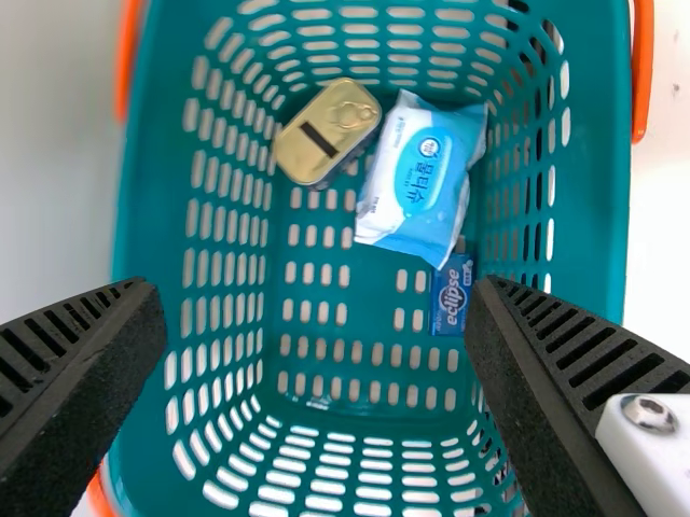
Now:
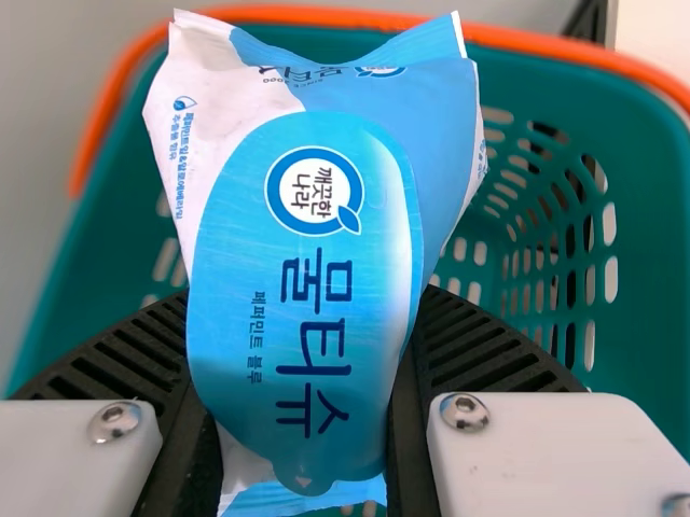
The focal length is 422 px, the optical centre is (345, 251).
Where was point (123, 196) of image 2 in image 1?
[159, 109]
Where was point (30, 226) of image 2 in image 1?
[78, 157]
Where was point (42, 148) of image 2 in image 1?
[68, 86]
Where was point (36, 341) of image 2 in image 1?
[124, 228]
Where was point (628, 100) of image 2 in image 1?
out of view
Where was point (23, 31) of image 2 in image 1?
out of view
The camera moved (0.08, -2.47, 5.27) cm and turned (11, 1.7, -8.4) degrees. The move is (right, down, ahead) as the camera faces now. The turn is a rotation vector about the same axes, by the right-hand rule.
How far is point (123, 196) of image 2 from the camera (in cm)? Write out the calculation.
Same point in image 1: (159, 109)
Lens distortion: small
With the camera's turn undone = (159, 109) rotated by (-11, -1.7, 8.4) degrees = (170, 168)
Disparity in x = 170 - 123 = 47 px
Pixels from centre = 170 - 345 = -175 px
Depth = (focal length × move right - pixels from centre × move ahead) / disparity = (422 × 0.08 - (-175) × 5.27) / 47 = (33.76 - (-922.25)) / 47 = 956.01 / 47 = 20.3 cm
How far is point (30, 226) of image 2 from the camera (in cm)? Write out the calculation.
Same point in image 1: (78, 157)
Lens distortion: small
With the camera's turn undone = (78, 157) rotated by (-11, -1.7, 8.4) degrees = (80, 200)
Disparity in x = 80 - 30 = 50 px
Pixels from centre = 80 - 345 = -265 px
Depth = (focal length × move right - pixels from centre × move ahead) / disparity = (422 × 0.08 - (-265) × 5.27) / 50 = (33.76 - (-1396.55)) / 50 = 1430.31 / 50 = 28.6 cm
